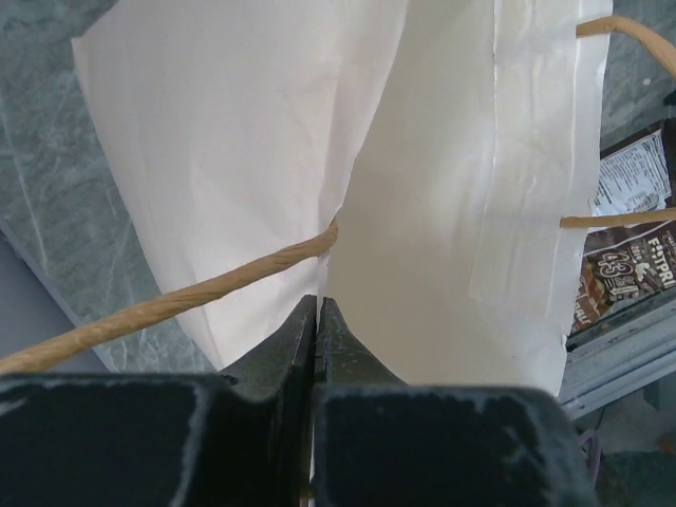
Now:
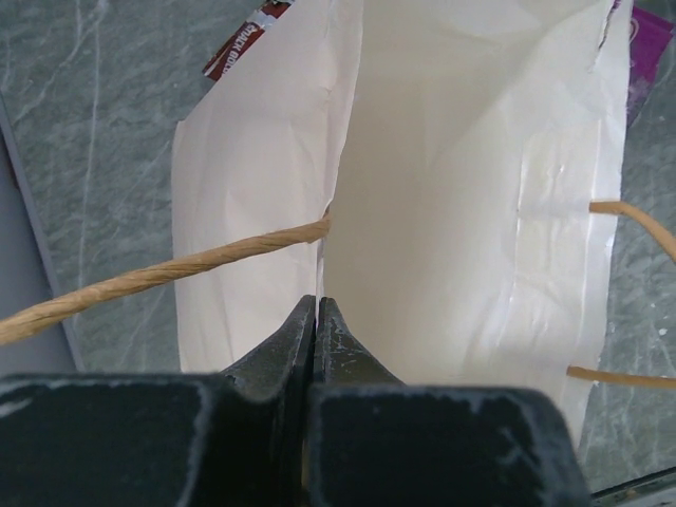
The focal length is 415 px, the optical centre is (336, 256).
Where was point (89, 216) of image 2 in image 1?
[19, 149]
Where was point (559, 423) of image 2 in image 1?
on the gripper
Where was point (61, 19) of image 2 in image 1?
out of view
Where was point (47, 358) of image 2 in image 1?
[28, 308]
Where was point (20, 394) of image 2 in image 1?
on the gripper
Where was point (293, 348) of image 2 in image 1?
on the gripper
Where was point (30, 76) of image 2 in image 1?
out of view
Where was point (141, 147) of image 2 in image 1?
[52, 54]
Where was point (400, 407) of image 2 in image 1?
on the gripper
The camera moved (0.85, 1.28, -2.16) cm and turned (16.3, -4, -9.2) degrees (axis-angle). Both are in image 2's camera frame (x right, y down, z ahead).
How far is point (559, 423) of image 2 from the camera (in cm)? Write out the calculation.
Same point in image 1: it moves with the camera, so can't triangulate
Estimated depth ≈ 3.3 cm
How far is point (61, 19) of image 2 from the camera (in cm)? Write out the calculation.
Same point in image 1: out of view, so can't triangulate
Estimated depth ≈ 44.5 cm
